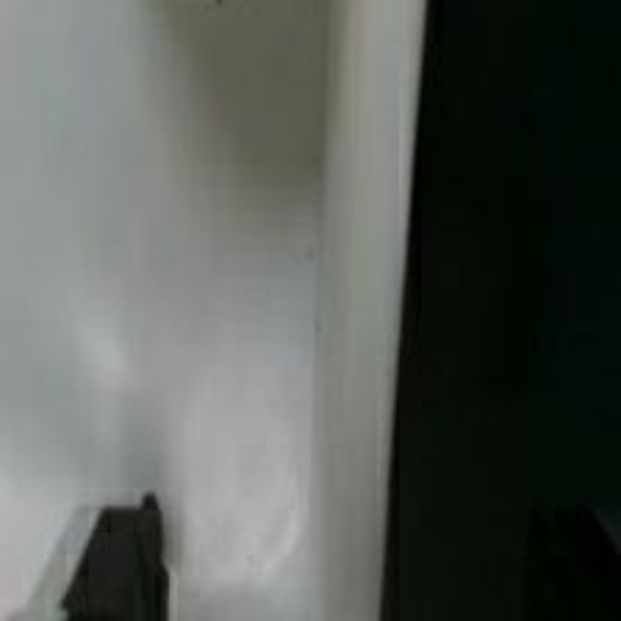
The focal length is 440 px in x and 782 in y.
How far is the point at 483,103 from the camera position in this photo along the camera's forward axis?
7.2cm

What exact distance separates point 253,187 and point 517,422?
0.06m

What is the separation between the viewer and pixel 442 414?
3.26 inches

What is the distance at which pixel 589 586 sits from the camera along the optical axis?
0.07 meters

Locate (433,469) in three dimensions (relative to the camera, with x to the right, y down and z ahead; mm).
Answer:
(23, 18, 85)

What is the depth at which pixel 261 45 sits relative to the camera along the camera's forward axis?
7.5 cm

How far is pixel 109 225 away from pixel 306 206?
3.5 centimetres

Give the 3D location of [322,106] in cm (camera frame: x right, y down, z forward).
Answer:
(0.1, -2.0, 7.6)

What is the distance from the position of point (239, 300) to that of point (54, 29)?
0.04m

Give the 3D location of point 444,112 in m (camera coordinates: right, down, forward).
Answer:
(0.021, -0.018, 0.072)

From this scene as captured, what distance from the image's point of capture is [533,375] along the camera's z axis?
0.275ft

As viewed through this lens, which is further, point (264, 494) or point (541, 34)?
point (264, 494)

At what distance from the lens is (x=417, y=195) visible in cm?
7.4

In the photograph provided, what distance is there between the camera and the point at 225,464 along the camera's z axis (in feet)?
0.29

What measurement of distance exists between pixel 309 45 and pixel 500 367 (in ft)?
0.16

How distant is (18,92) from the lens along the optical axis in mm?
71

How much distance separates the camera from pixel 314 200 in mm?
80
